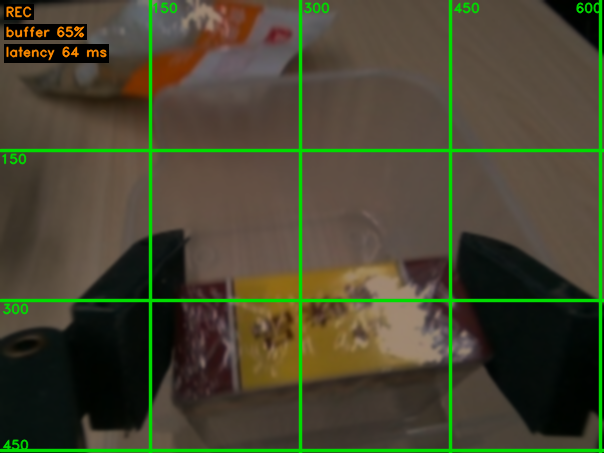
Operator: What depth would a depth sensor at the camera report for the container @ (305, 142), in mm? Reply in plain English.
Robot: The container @ (305, 142) appears at a camera distance of 207mm.
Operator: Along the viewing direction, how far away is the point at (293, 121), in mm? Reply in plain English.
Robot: The z-distance from the camera to the point at (293, 121) is 197mm.
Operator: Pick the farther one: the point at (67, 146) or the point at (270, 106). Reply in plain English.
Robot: Of the pair the point at (67, 146) and the point at (270, 106), the one farther out is the point at (67, 146).
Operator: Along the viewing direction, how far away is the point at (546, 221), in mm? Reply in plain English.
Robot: The photo places the point at (546, 221) at a depth of 259mm.
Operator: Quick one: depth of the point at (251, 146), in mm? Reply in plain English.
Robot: The range from the camera to the point at (251, 146) is 203mm.
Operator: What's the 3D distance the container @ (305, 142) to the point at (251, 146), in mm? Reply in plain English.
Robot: A straight line from the container @ (305, 142) to the point at (251, 146) would be 27mm long.
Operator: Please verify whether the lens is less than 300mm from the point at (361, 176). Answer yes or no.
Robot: yes
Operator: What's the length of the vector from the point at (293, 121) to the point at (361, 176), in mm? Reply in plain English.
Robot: Going straight from the point at (293, 121) to the point at (361, 176) covers 53mm.
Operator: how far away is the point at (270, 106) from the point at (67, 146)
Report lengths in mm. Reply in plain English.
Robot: The straight-line distance between the point at (67, 146) and the point at (270, 106) is 174mm.
